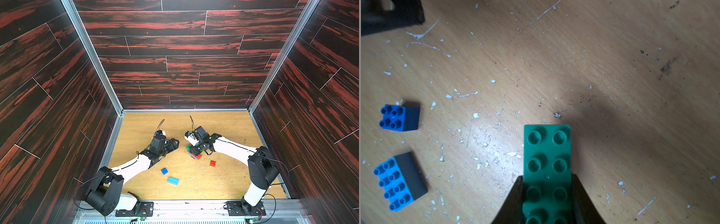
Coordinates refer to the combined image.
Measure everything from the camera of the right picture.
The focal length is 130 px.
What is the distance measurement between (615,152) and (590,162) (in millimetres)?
35

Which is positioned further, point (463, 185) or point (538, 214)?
point (463, 185)

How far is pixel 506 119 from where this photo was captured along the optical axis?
0.18 meters

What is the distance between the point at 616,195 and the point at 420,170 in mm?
281

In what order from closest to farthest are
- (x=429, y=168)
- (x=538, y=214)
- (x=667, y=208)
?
1. (x=538, y=214)
2. (x=667, y=208)
3. (x=429, y=168)

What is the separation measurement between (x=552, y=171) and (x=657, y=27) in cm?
21.5

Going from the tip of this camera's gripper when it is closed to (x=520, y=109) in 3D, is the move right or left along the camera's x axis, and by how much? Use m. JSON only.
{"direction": "left", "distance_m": 0.032}

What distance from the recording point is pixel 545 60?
17.4cm

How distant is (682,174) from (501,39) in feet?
0.95

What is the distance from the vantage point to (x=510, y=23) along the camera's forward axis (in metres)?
0.18

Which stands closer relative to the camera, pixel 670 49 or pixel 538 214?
pixel 538 214

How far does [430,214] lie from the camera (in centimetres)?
18.5

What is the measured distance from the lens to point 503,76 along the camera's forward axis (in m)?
0.18

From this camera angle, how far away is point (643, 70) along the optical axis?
0.16 metres

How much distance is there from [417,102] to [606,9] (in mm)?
297

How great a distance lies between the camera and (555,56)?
173 millimetres

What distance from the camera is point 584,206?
6.4 cm

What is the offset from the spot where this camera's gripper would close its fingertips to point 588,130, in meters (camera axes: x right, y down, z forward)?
(0.061, -0.027, 0.073)

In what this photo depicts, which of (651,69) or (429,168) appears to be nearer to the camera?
(651,69)

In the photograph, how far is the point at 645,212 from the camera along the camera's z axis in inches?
6.32

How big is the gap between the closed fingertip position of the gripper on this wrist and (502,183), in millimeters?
109

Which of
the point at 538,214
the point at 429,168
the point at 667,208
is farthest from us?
the point at 429,168

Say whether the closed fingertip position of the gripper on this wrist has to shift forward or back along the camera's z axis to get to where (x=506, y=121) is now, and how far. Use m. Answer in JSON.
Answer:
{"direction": "forward", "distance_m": 0.082}

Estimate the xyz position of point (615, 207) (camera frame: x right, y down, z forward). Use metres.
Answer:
(0.095, 0.118, 0.163)

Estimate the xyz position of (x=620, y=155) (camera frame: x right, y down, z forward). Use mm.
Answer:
(102, 54, 164)

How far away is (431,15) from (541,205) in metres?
0.28

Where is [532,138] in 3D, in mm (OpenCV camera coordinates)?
(-6, 17, 83)
